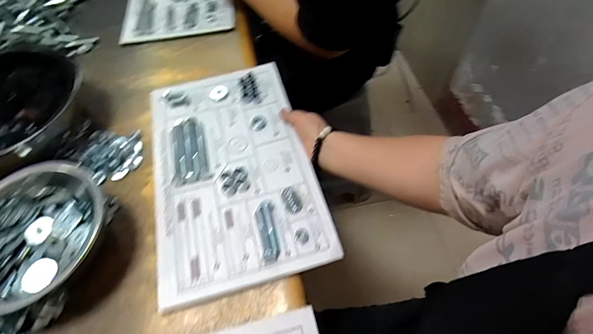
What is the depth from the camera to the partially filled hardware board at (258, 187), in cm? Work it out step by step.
Opposite edges: (189, 81), (250, 287)
True size across the line of sight ≈ 32.1 cm
Apparent size = √((250 − 189)² + (287 − 81)²) = 215 px
Focal length ≈ 340 px
Distance = focal length × true size / apparent size = 340 × 32.1 / 215 = 50.8 cm
